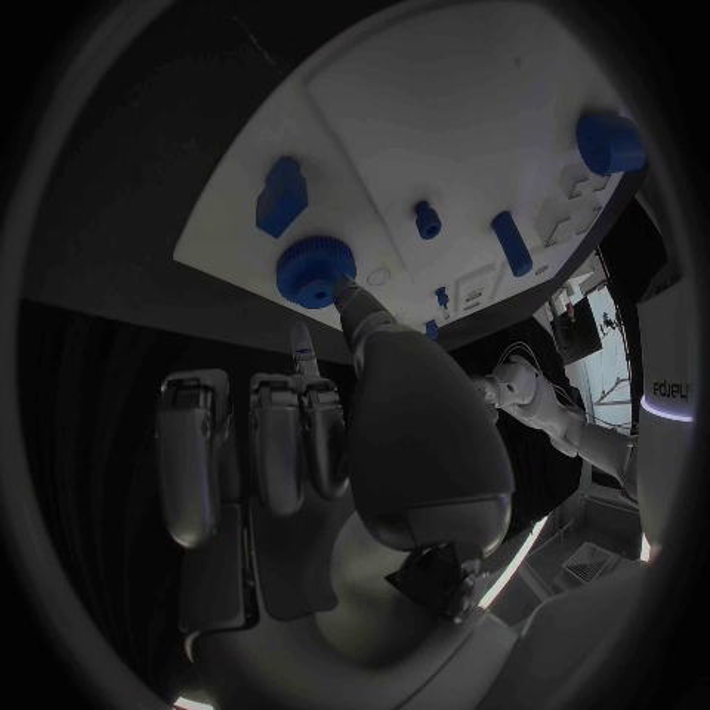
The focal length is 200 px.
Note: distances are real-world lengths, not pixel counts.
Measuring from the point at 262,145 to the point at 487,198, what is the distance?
0.429ft

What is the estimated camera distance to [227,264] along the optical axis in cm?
11.9

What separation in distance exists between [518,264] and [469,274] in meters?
0.111

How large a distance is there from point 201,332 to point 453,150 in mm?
257

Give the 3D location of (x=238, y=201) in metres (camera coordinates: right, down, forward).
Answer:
(-0.059, -0.065, 0.084)

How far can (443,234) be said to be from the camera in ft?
0.404

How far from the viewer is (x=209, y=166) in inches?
2.62

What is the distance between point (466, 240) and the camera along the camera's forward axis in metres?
0.131

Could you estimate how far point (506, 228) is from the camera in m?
0.104

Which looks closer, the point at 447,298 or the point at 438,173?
the point at 438,173

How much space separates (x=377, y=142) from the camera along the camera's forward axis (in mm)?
64

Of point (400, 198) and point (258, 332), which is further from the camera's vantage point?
point (258, 332)

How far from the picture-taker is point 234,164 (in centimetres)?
6.7

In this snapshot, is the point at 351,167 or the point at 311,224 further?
the point at 311,224

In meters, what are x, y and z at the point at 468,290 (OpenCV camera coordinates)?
(0.155, -0.068, 0.229)

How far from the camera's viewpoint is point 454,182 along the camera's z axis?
0.085 m

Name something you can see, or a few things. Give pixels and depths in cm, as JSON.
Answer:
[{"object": "small blue block", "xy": [283, 194], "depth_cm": 6.4}, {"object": "gear", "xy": [312, 272], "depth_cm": 12.6}]

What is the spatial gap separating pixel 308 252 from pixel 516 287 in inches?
13.72
